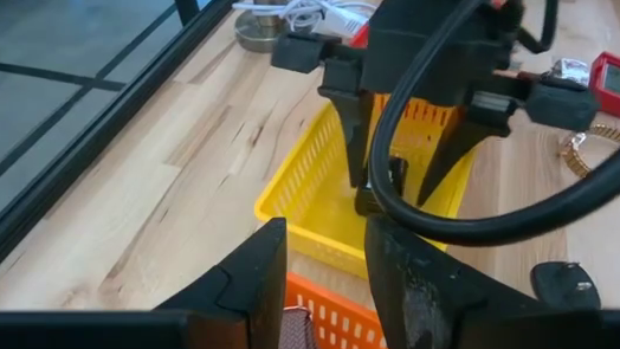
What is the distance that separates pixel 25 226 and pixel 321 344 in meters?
0.27

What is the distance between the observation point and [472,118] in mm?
220

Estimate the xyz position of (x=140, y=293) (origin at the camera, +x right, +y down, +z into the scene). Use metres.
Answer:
(-0.122, 0.086, 0.271)

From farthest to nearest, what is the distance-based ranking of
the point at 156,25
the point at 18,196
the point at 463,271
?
1. the point at 156,25
2. the point at 18,196
3. the point at 463,271

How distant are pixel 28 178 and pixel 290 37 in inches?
71.44

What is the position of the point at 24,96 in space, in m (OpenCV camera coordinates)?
(-1.570, -0.429, 2.014)

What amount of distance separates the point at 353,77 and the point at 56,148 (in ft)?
6.22

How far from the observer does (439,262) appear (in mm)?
76

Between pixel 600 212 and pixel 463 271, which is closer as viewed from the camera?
pixel 463 271

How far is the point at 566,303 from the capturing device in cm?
20.7

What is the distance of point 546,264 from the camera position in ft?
0.73

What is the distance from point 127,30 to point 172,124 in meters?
2.44

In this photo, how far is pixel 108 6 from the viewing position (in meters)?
2.66

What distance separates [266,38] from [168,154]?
0.19 metres

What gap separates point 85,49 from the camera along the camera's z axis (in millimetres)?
2297

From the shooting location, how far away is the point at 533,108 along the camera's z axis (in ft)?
0.66

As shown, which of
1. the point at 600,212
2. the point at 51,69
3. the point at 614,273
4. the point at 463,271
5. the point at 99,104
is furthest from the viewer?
the point at 51,69

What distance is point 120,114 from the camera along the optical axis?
0.39m

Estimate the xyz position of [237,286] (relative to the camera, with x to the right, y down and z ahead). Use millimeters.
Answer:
(-12, 19, 65)

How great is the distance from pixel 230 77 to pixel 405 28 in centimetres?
30.2

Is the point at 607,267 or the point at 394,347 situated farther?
the point at 607,267

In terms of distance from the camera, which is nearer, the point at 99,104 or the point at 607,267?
the point at 607,267

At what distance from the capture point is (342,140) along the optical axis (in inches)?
12.60
